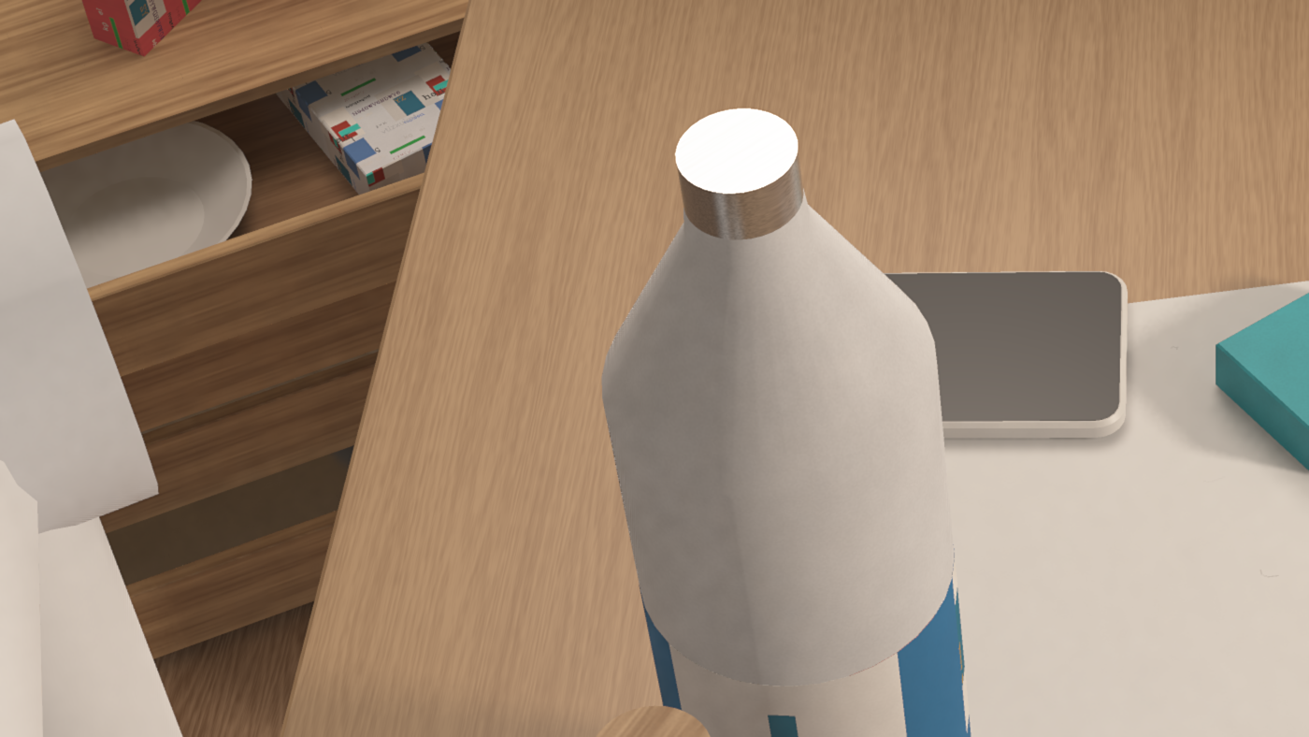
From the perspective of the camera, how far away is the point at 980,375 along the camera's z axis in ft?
3.820

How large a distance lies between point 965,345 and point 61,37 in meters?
1.084

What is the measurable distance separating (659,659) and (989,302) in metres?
0.304

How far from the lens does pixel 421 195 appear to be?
127.6 cm

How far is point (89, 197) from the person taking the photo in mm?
2124

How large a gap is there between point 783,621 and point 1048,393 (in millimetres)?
304

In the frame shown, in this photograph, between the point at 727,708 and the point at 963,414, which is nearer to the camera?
the point at 727,708

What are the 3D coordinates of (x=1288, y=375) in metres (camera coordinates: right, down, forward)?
(0.215, 0.002, 1.128)

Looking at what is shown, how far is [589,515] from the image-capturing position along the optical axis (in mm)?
1153

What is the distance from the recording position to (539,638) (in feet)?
3.669

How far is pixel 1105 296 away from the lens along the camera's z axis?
118.3 centimetres

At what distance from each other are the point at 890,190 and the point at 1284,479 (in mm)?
202

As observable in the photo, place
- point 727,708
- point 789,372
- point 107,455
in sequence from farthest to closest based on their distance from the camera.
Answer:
1. point 727,708
2. point 789,372
3. point 107,455

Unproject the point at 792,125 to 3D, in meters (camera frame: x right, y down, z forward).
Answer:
(0.053, -0.093, 1.277)

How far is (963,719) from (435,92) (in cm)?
120.2

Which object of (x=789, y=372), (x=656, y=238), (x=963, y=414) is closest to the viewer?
(x=789, y=372)

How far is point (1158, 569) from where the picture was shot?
3.627 ft

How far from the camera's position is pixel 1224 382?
1.151 meters

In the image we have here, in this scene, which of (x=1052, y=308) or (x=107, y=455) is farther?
(x=1052, y=308)

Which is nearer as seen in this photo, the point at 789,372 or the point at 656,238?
the point at 789,372

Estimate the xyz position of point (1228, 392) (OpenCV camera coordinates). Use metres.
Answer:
(0.199, 0.008, 1.152)

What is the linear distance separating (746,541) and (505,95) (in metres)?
0.489

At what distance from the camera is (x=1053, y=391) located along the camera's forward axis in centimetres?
115.5
